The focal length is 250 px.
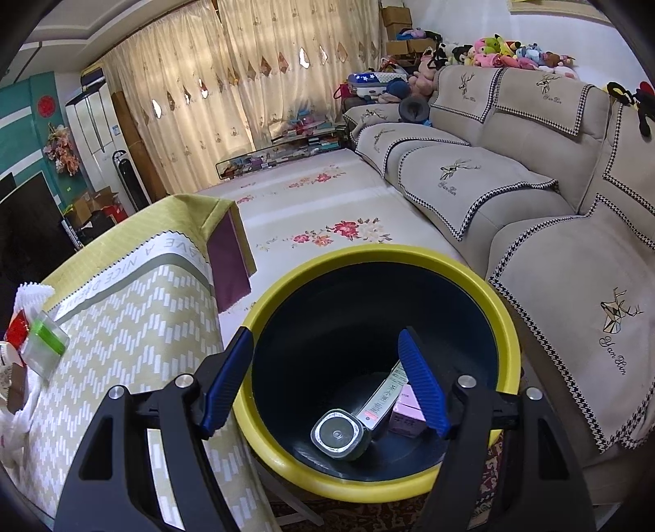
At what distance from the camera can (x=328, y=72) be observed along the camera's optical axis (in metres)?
2.02

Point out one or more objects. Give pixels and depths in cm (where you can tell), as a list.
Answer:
- long narrow box (385, 395): 30.3 cm
- sofa (532, 184): 65.6 cm
- pink box (405, 413)
- clear square container (339, 433)
- yellow-rimmed dark bin (368, 482)

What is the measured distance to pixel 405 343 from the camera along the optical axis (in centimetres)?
10.4

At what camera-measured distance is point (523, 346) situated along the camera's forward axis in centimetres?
53.1

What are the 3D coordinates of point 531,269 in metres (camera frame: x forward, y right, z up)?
(0.470, 0.513, -0.004)

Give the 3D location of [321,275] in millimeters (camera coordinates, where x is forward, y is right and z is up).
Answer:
(260, -4, -8)

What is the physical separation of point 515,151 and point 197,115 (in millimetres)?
2779

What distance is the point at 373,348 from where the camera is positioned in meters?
0.31

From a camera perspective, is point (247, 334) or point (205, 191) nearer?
point (247, 334)

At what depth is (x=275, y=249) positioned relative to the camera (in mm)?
1147

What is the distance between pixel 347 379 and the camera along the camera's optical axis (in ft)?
1.11

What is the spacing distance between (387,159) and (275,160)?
1.27 metres

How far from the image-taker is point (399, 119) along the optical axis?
1568 millimetres

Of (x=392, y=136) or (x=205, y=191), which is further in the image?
(x=205, y=191)

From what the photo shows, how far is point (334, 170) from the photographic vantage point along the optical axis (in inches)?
69.66

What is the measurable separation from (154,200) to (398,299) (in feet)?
9.16

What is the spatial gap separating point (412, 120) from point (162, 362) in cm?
200.8

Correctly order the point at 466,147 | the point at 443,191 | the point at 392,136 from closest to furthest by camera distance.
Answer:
the point at 443,191 → the point at 466,147 → the point at 392,136
